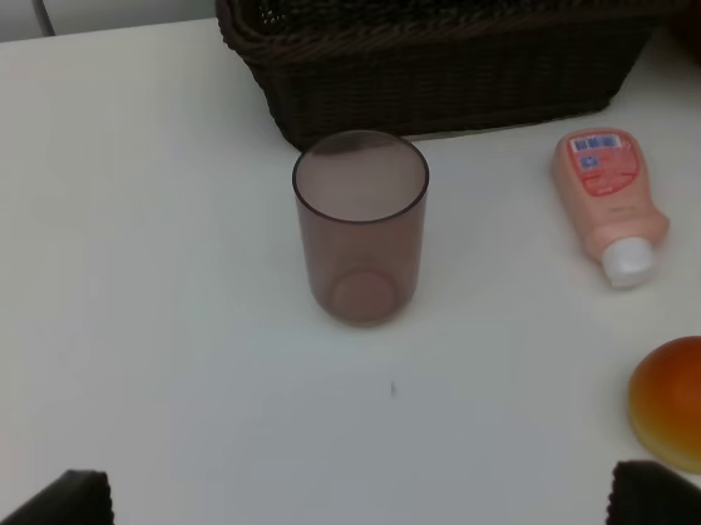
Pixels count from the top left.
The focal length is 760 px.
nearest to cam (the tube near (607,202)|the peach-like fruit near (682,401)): the peach-like fruit
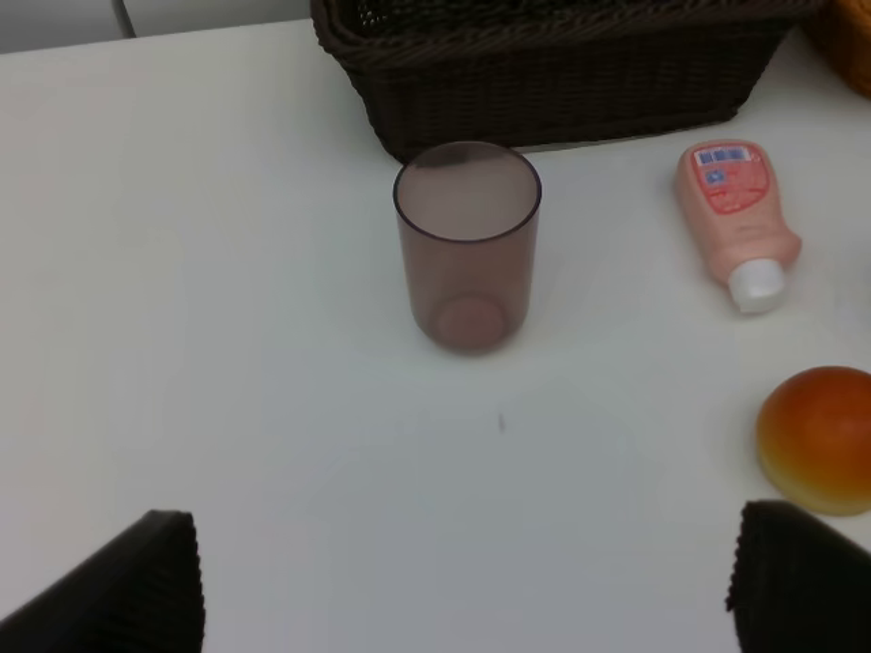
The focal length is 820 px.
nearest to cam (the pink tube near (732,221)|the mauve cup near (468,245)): the mauve cup
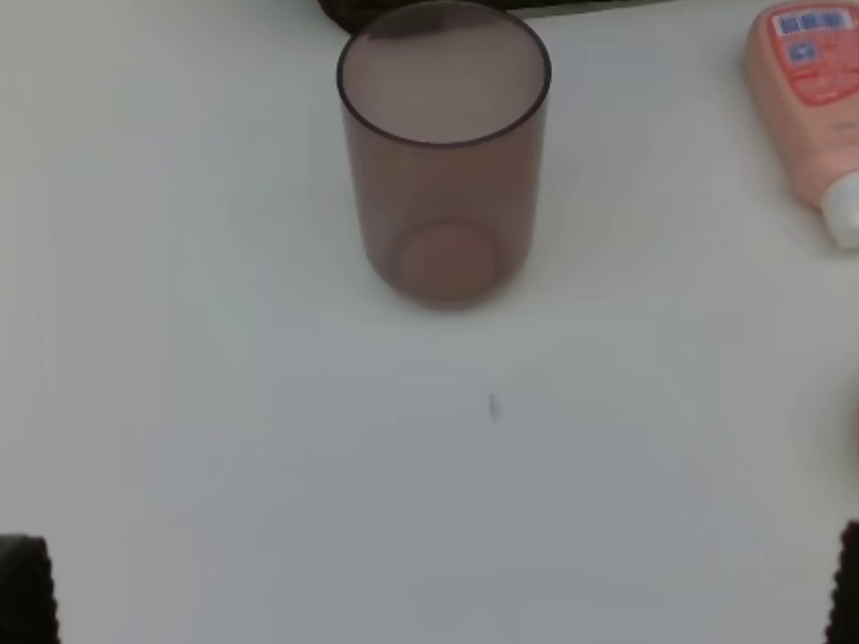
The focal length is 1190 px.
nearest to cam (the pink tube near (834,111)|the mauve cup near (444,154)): the mauve cup
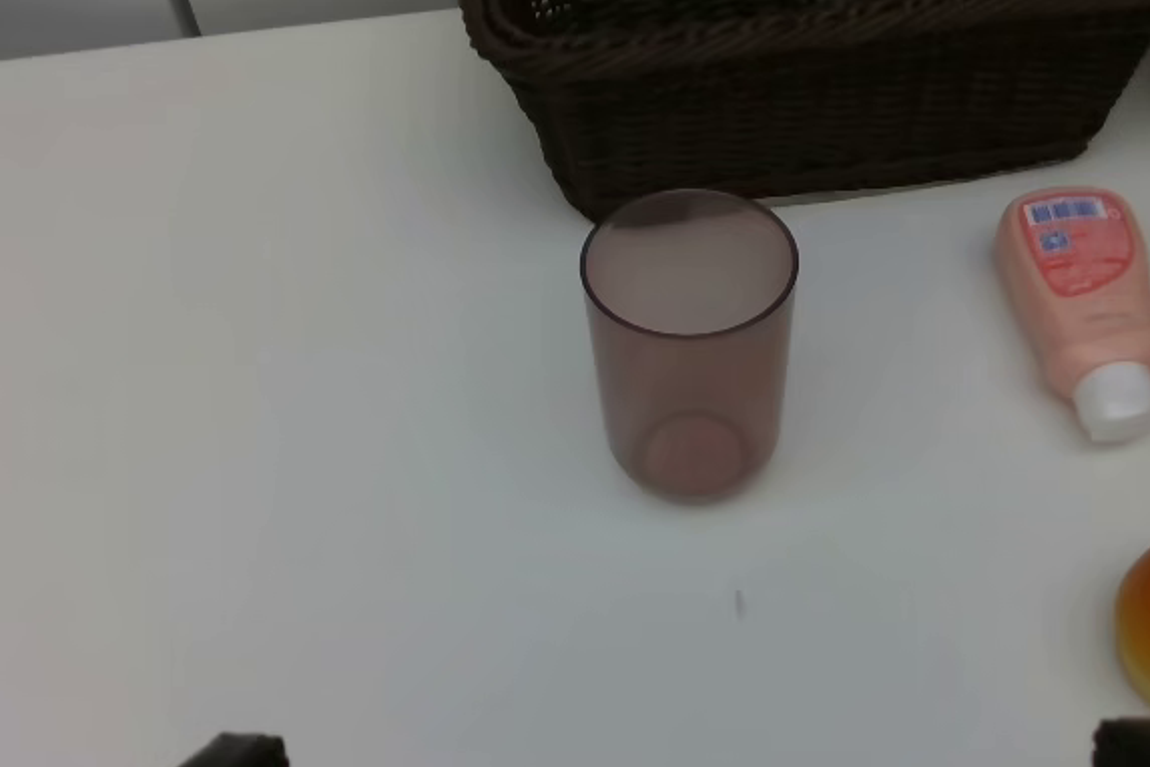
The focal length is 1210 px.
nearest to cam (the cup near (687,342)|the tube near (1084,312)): the cup
